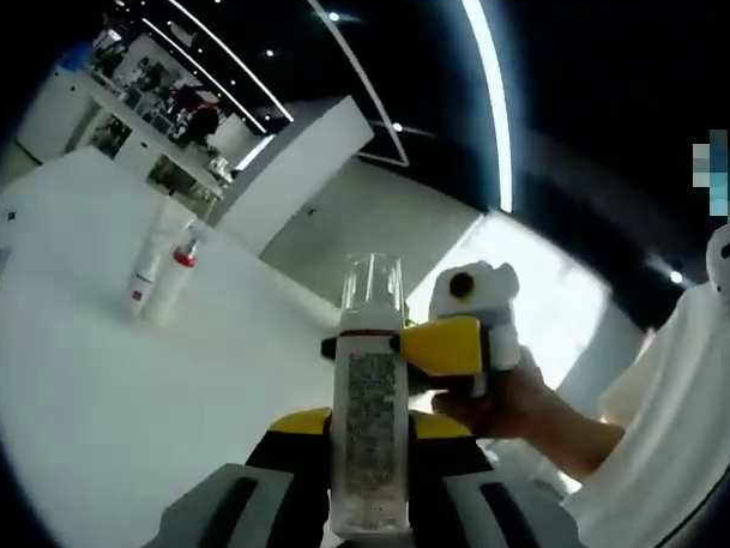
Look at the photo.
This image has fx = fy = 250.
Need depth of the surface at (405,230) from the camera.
approx. 2903 mm
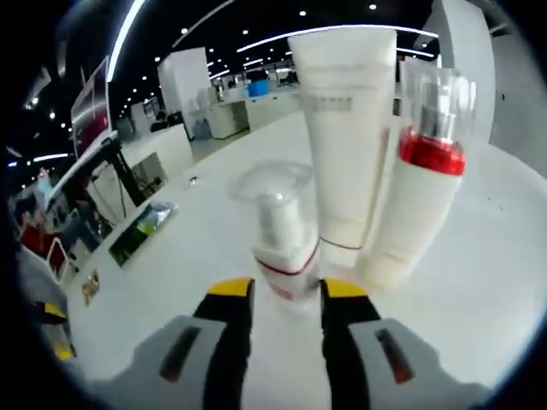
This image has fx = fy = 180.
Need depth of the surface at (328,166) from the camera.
approx. 103 mm
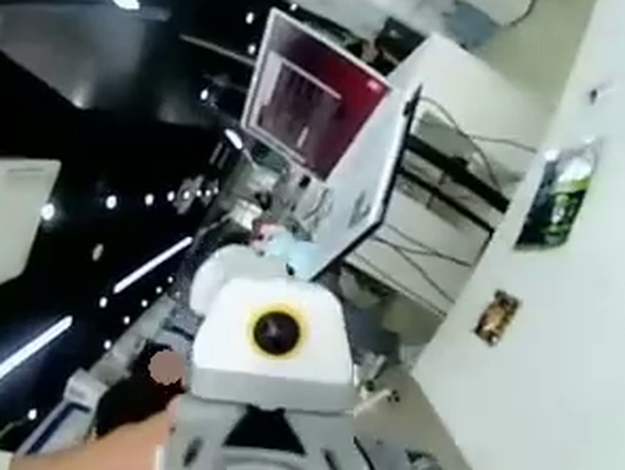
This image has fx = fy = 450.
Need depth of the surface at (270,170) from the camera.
approx. 5262 mm
